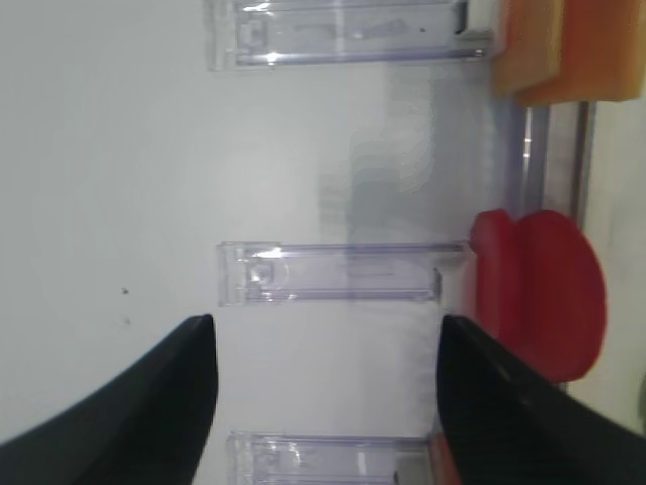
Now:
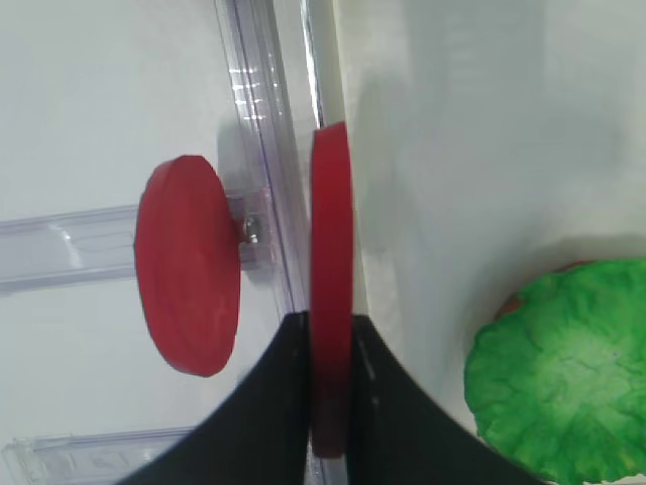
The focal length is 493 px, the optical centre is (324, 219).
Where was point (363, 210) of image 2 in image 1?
hidden
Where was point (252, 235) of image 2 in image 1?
hidden
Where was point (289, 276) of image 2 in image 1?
hidden
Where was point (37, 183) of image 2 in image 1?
[333, 219]
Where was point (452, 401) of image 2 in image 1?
hidden
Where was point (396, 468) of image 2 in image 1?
on the gripper
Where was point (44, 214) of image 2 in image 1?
[331, 243]
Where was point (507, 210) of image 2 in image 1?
out of view
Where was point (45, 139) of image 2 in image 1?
[349, 188]
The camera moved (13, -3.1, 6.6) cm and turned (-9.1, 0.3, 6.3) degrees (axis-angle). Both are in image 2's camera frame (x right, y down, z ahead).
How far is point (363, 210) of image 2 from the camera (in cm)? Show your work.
Match in image 1: hidden, so can't triangulate
Depth by eye ≈ 22.1 cm
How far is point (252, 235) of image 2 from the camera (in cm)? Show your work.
Match in image 1: hidden, so can't triangulate
Depth by eye ≈ 22.7 cm
